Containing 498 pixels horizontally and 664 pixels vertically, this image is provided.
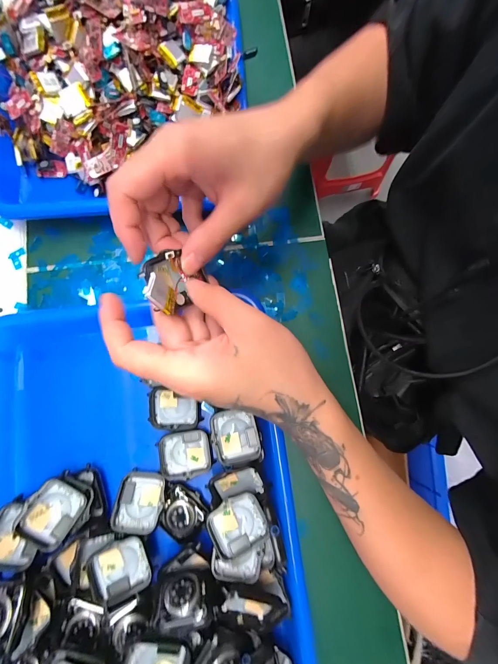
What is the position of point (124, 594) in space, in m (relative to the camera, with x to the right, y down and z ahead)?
(-0.092, 0.194, 0.220)

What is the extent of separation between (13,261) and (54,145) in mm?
118

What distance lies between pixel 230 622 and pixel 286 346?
0.696 feet

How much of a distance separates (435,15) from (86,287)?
36.5 cm

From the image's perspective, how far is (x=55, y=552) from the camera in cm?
22.0

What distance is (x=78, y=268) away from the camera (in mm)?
296

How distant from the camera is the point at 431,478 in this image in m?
0.743

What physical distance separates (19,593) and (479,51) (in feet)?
1.666

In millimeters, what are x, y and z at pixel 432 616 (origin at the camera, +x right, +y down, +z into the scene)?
(125, 194, 204)

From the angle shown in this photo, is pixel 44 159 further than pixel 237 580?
Yes

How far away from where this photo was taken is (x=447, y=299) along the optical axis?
0.271m

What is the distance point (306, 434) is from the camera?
185mm

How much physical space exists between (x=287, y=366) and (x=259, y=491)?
0.131m

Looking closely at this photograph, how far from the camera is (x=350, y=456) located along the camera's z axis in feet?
0.611

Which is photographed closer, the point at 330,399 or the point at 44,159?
the point at 330,399

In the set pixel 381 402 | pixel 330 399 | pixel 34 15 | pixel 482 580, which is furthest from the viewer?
pixel 381 402

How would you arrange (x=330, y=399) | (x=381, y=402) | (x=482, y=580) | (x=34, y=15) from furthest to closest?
(x=381, y=402) → (x=34, y=15) → (x=482, y=580) → (x=330, y=399)

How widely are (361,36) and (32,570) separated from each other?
1.736 feet

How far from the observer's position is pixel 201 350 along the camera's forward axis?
175mm

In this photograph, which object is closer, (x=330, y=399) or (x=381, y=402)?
(x=330, y=399)

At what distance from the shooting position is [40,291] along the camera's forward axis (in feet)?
0.950

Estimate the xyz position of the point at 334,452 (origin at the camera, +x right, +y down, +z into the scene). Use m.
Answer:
(0.053, 0.074, 0.184)

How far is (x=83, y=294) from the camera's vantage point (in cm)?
28.9
